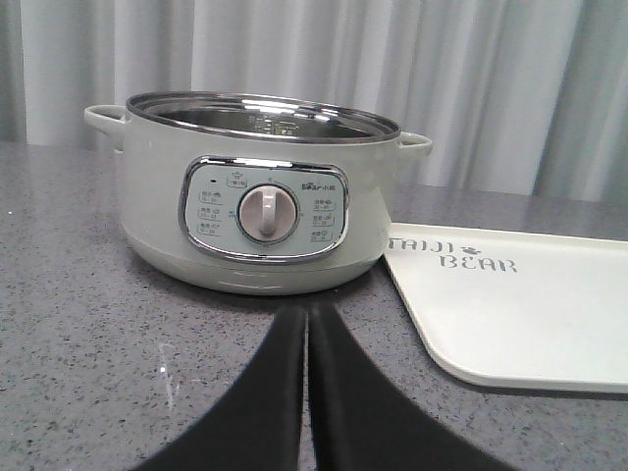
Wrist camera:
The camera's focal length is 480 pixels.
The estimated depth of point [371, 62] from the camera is 73.6 cm.
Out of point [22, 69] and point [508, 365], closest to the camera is point [508, 365].
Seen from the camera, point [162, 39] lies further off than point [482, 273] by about 29.8 cm.
